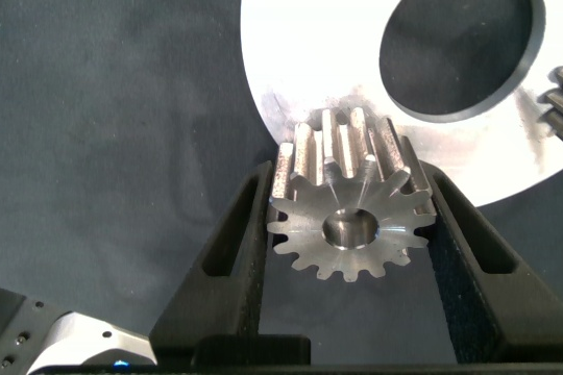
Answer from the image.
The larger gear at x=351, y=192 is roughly 4.6 centimetres across.
